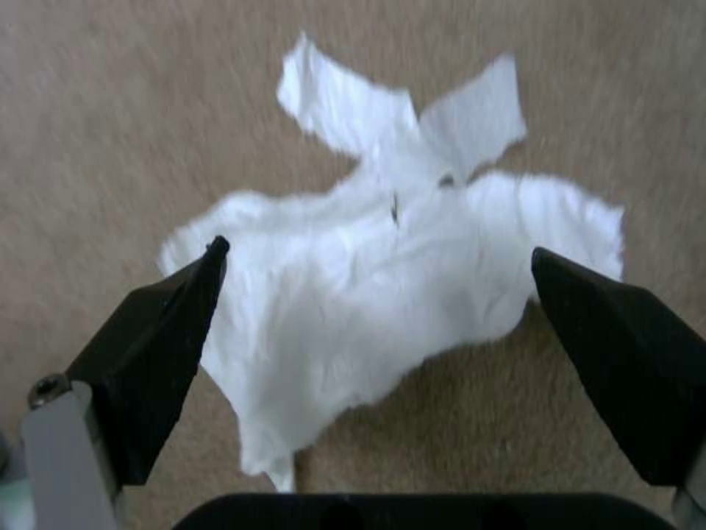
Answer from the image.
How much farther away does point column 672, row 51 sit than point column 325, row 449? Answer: About 3 cm.
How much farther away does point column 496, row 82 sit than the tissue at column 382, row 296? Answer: About 4 cm.
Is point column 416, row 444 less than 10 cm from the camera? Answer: Nope.
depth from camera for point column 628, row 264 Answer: About 16 cm.
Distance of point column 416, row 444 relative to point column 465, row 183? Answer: About 9 cm.
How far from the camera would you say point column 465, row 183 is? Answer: About 16 cm.
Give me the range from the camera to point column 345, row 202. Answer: About 16 cm.
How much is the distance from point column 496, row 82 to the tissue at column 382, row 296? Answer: About 11 cm.
